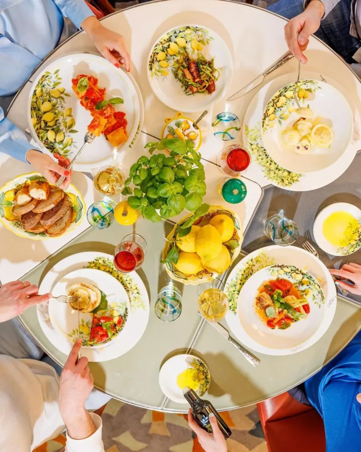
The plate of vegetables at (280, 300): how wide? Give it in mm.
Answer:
313mm
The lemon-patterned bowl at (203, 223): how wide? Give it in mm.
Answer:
233mm
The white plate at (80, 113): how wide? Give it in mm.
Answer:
304mm
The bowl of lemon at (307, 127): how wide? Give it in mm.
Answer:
247mm
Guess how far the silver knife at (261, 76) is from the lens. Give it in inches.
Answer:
47.8in
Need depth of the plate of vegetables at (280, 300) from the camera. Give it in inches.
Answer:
48.4in
